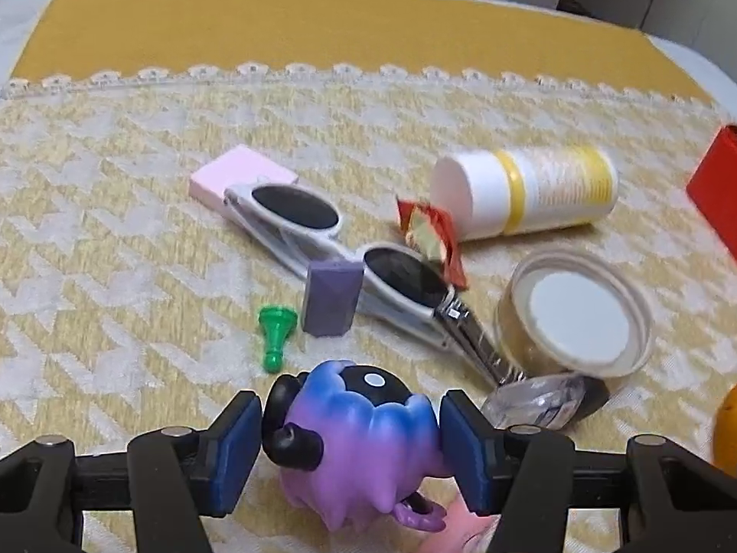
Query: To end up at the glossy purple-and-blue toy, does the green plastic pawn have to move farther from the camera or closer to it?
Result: Closer.
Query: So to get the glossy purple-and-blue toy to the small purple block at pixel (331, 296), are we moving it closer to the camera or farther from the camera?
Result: Farther.
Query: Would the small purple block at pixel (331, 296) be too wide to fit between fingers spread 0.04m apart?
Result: No.
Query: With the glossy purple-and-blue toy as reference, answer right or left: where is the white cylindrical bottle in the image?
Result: Right.
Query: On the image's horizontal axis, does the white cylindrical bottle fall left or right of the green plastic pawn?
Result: Right.
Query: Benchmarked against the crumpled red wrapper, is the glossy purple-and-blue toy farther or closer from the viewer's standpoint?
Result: Closer.
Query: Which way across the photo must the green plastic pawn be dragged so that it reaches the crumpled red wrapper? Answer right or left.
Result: Right.
